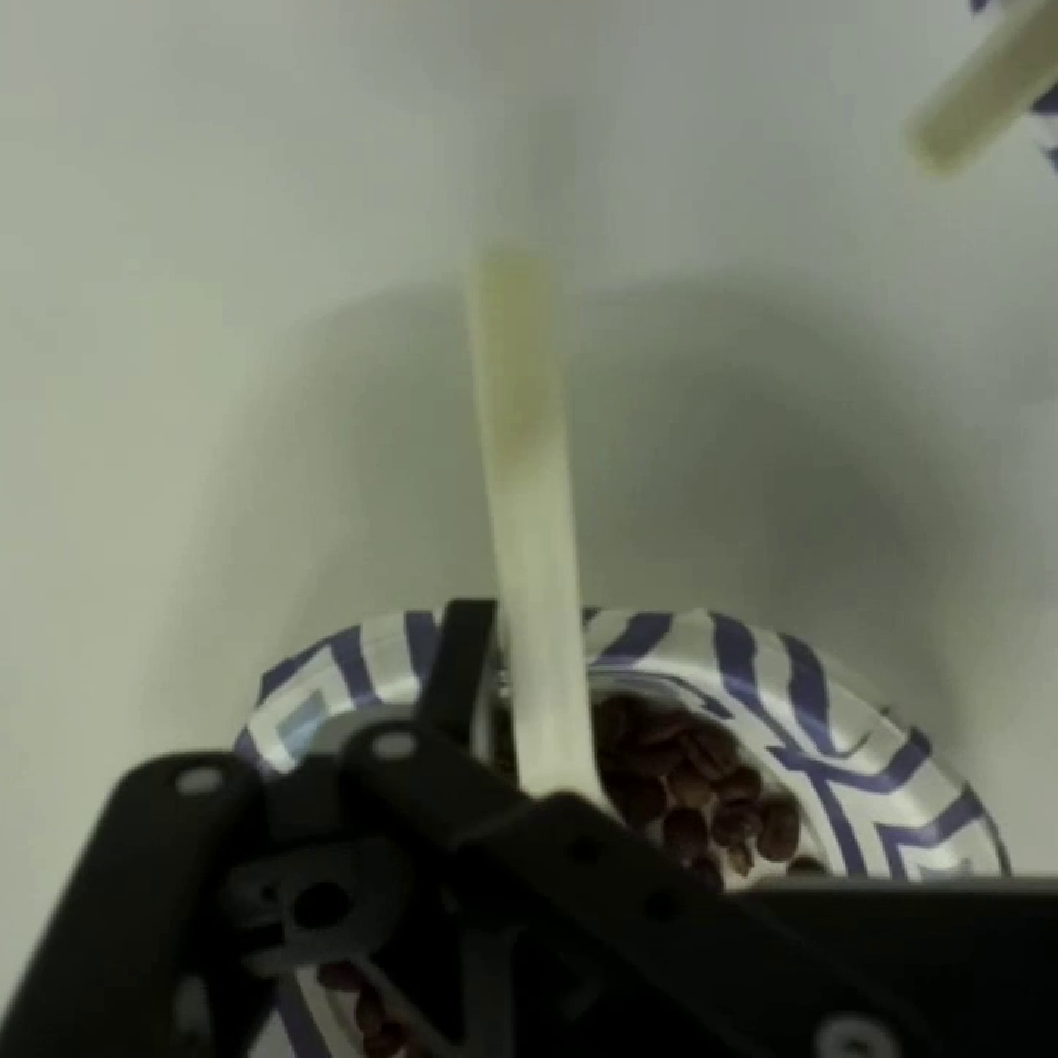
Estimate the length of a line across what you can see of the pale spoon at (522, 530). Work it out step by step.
Physical size ≈ 1.2 cm
Opposite edges: (491, 534), (575, 525)
Size in the image = √((575 - 491)² + (534 - 525)²) = 84 px
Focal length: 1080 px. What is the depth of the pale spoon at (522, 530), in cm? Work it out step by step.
Depth = focal length × physical size / size in the image = 1080 × 1.2 / 84 = 15.4 cm
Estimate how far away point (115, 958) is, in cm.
8.4
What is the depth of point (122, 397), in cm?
18.3
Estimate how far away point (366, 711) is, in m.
0.164
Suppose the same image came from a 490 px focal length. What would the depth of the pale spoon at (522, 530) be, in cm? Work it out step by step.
Depth = focal length × physical size / size in the image = 490 × 1.2 / 84 = 7.0 cm
